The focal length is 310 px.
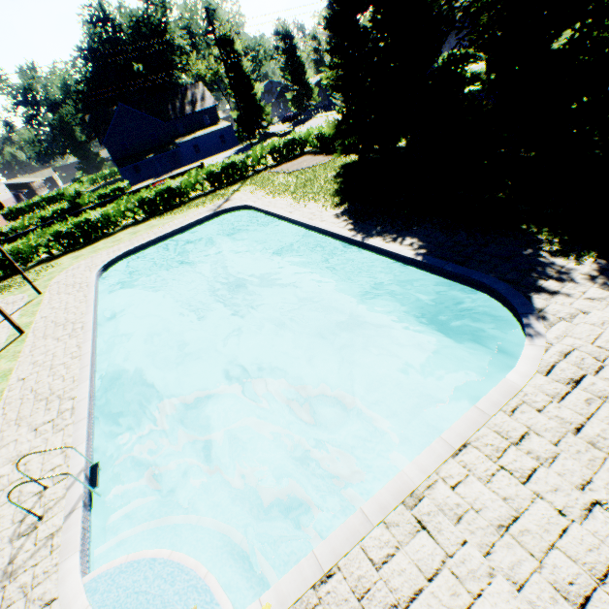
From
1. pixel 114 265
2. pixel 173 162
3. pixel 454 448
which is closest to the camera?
pixel 454 448

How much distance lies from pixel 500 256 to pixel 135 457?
37.4 ft

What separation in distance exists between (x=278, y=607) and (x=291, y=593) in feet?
0.64

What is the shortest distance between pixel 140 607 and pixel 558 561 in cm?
539

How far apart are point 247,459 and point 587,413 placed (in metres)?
6.31

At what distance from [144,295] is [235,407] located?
46.8 feet

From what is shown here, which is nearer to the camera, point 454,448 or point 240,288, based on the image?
point 454,448

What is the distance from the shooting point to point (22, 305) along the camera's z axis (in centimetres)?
1612

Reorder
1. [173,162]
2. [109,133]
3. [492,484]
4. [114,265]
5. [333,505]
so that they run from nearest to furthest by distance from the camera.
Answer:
[492,484]
[333,505]
[114,265]
[109,133]
[173,162]

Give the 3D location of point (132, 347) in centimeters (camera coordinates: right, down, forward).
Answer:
(-832, 207, 1501)

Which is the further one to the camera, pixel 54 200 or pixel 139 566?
pixel 54 200

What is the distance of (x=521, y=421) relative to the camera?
15.9 feet

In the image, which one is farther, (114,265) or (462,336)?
(114,265)

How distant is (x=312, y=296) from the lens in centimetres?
1384

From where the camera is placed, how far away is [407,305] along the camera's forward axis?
36.2ft

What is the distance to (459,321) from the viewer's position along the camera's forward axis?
364 inches

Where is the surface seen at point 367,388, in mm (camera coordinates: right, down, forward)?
(1749, 2340, 8696)

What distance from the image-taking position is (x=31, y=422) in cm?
818

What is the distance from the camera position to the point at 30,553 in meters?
5.32

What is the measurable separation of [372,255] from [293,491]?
7.96 meters

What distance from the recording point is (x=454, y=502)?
4250 mm

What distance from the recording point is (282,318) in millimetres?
13059

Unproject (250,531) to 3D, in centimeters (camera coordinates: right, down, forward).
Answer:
(-93, 393, 539)
